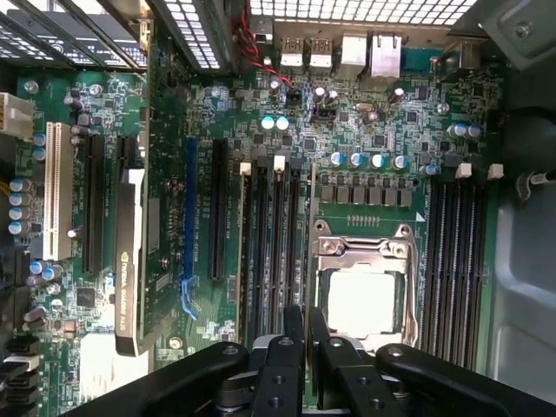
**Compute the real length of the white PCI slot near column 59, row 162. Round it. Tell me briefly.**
It's about 8 cm long.

